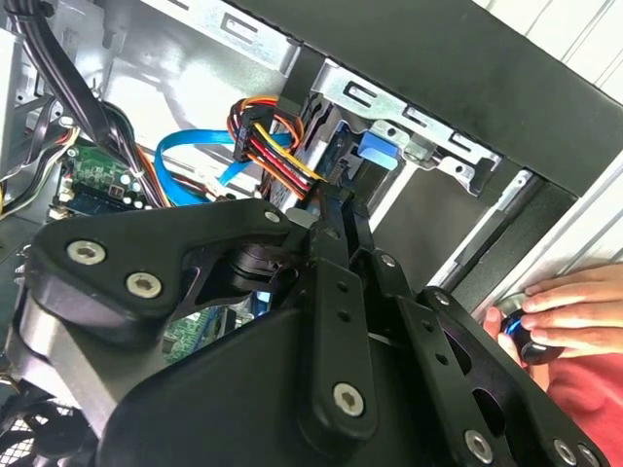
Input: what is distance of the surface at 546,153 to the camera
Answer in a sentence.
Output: The surface at 546,153 lies at roughly 150 mm from the camera.
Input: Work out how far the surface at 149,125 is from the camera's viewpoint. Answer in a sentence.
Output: The distance from the camera to the surface at 149,125 comes out to 310 mm.
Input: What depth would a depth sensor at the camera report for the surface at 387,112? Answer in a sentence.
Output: As far as I can tell, the surface at 387,112 is 144 mm from the camera.
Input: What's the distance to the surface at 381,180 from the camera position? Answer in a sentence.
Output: As far as I can tell, the surface at 381,180 is 177 mm from the camera.
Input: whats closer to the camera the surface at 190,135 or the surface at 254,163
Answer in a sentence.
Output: Of the surface at 254,163 and the surface at 190,135, the one nearer the lens is the surface at 190,135.
